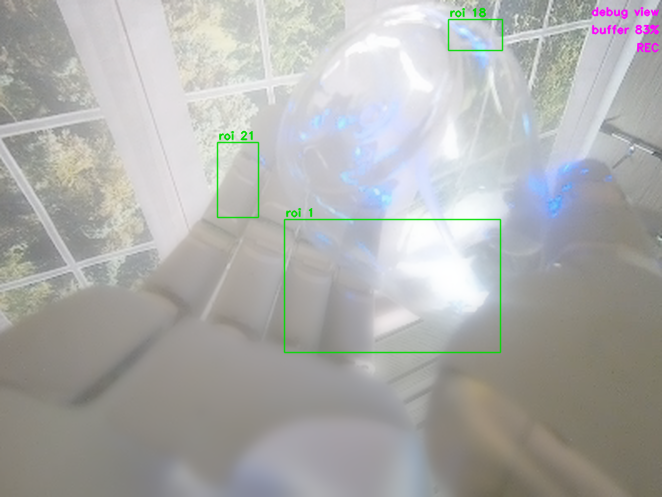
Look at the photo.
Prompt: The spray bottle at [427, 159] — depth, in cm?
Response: 11.5 cm

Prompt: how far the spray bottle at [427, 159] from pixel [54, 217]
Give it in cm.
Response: 56.2 cm

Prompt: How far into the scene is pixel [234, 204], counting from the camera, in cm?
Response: 11.6 cm

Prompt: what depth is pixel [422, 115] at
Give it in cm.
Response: 11.2 cm

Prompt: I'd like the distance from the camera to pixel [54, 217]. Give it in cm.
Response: 50.3 cm

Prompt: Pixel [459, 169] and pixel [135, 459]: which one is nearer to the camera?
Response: pixel [135, 459]

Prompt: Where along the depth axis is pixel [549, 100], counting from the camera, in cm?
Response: 79.2 cm

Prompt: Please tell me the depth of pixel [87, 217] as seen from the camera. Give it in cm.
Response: 52.2 cm

